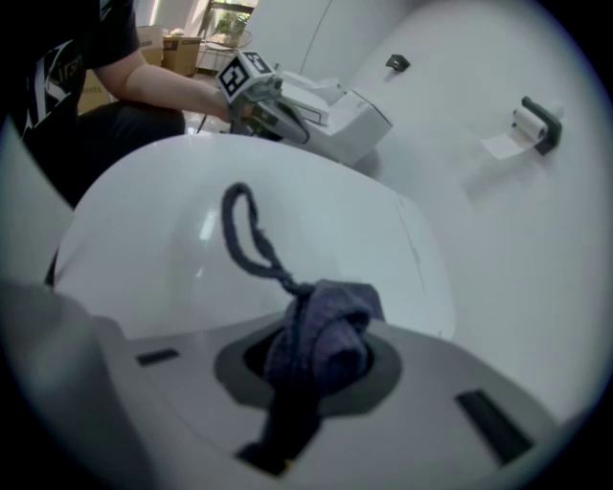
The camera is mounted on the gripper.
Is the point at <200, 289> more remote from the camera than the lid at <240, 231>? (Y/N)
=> N
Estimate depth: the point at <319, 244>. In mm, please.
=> 158
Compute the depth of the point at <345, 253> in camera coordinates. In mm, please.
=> 171
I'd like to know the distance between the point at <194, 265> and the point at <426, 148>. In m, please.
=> 0.905
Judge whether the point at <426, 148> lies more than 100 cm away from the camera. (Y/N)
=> N
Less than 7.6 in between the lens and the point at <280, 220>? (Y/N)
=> Y
